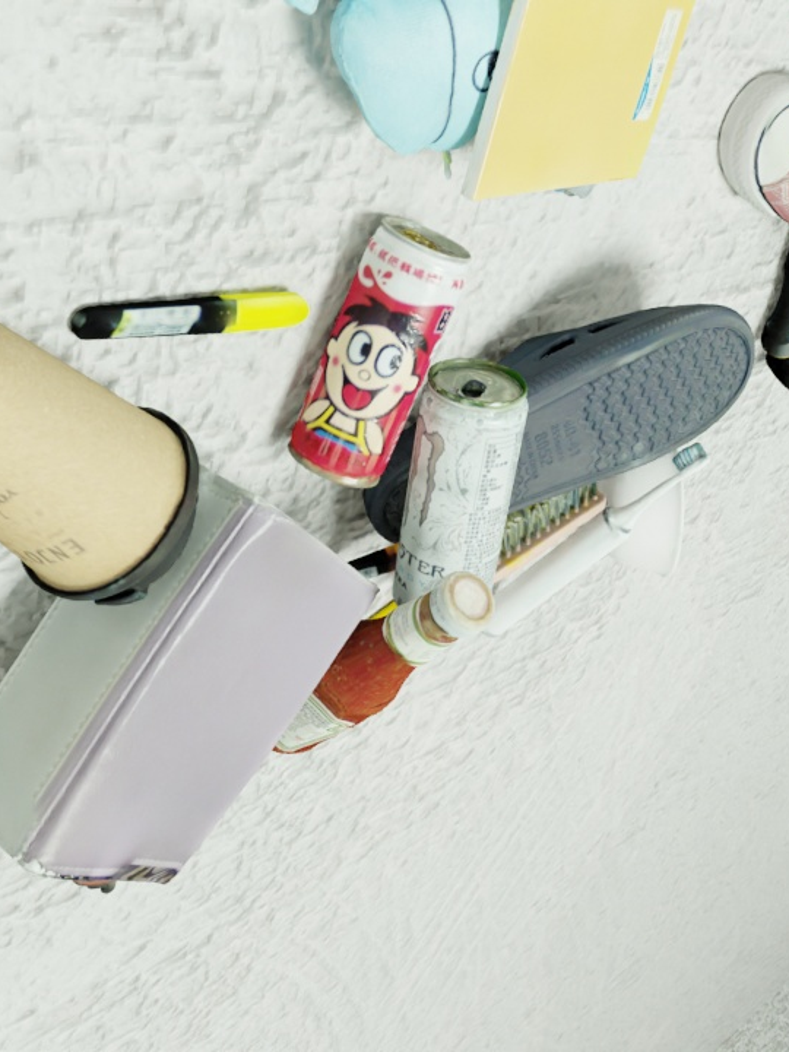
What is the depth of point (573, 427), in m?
0.787
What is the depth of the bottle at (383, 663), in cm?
76.0
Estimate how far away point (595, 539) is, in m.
0.912
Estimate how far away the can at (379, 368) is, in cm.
69.5
